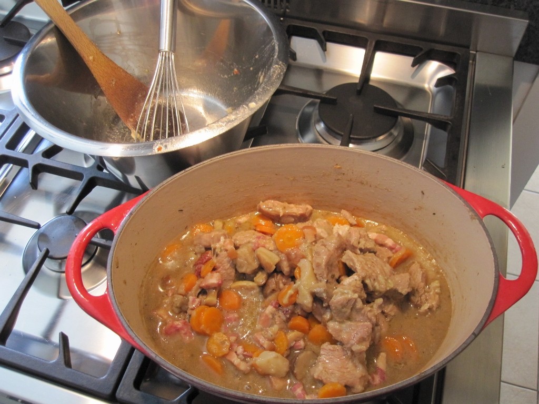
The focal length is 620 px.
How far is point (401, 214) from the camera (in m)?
0.604
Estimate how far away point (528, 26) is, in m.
0.697
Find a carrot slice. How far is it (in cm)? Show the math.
Pixel: (399, 348)
Edge pixels: (380, 341), (417, 355)
Apparent span = sqrt((417 - 380)^2 + (355 - 341)^2) = 40 px
Actual span: about 3.4 cm
Distance = focal length * actual span / apparent span = 620 * 3.4 / 40 = 52.7 cm
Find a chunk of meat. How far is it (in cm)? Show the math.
Pixel: (341, 367)
Edge pixels: (318, 356), (368, 381)
Apparent span = sqrt((368 - 318)^2 + (381 - 356)^2) = 56 px
Actual span: about 4.6 cm
Distance = focal length * actual span / apparent span = 620 * 4.6 / 56 = 50.9 cm
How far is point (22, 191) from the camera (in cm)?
64.8
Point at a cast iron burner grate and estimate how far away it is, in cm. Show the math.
Pixel: (383, 108)
Edge pixels: (275, 11), (466, 129)
Apparent span = sqrt((466 - 275)^2 + (129 - 11)^2) = 225 px
Actual span: about 25.7 cm
Distance = focal length * actual span / apparent span = 620 * 25.7 / 225 = 70.8 cm
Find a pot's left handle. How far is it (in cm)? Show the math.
Pixel: (76, 276)
Edge pixels: (96, 319), (97, 217)
Apparent span = sqrt((97 - 96)^2 + (319 - 217)^2) = 102 px
Actual span: about 8.0 cm
Distance = focal length * actual span / apparent span = 620 * 8.0 / 102 = 48.6 cm
